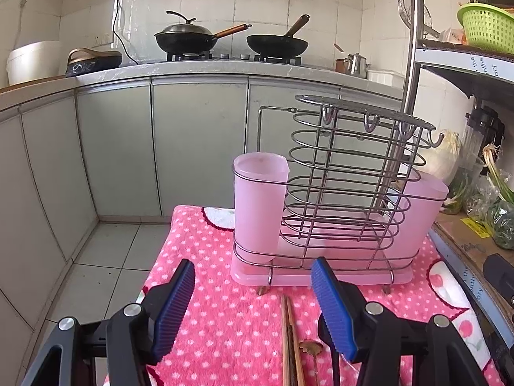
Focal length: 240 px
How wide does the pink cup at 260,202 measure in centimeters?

5.3 cm.

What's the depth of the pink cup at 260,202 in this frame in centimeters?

25.1 cm.

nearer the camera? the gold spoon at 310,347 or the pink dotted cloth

The pink dotted cloth.

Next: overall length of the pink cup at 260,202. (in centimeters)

13.5 cm.

